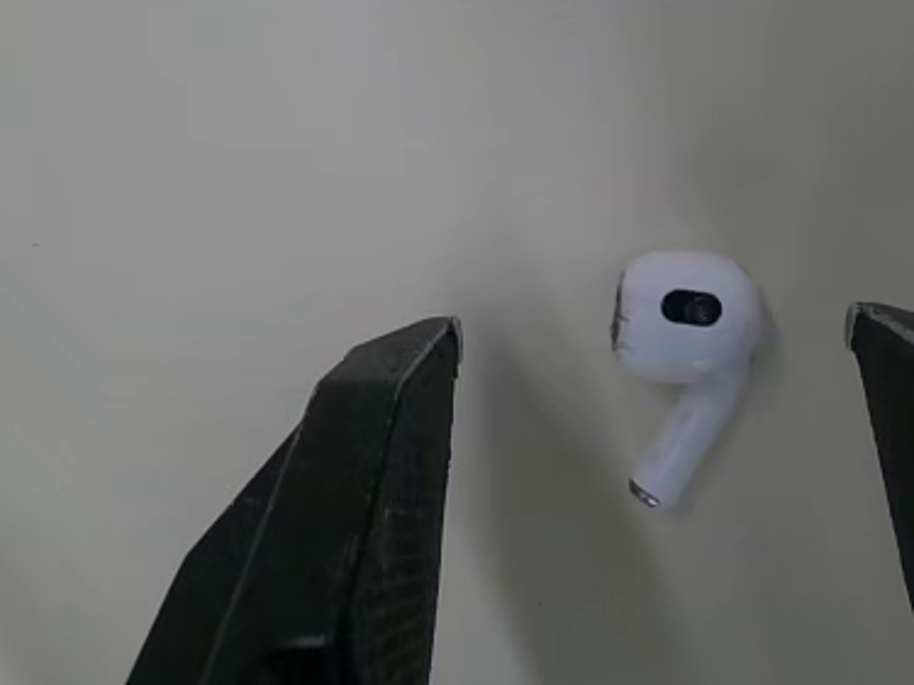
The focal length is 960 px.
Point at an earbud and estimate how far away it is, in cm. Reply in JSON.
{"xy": [688, 305], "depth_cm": 10.6}
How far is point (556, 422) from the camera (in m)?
0.110
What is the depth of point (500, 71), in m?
0.106
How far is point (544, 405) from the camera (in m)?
0.110
